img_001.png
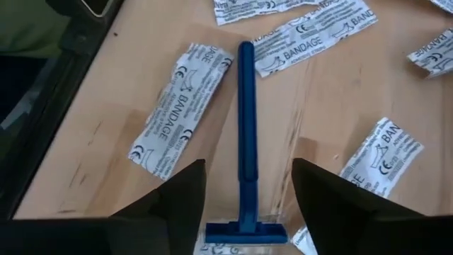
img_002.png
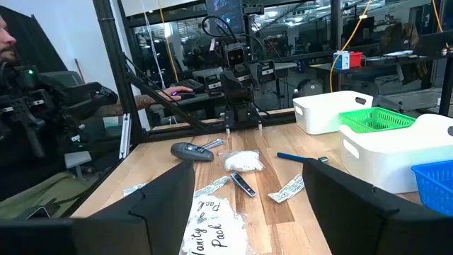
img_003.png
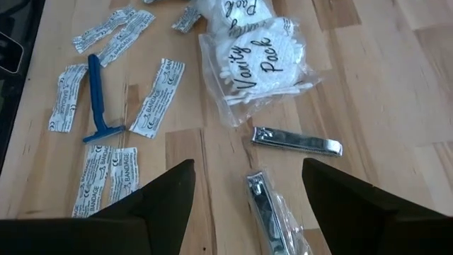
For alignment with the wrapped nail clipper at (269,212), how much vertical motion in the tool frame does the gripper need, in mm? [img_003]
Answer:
Viewed through the wrist-mounted camera, the wrapped nail clipper at (269,212) is displaced vertically from the gripper's boresight by 73 millimeters down.
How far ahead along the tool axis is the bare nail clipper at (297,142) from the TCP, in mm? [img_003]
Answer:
The forward distance from the fingertips along the gripper's pointing direction to the bare nail clipper at (297,142) is 89 millimeters.
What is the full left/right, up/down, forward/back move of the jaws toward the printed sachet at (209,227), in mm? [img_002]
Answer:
The displacement from the fingertips to the printed sachet at (209,227) in the end-effector frame is 40 millimeters to the left, 171 millimeters down and 138 millimeters forward.
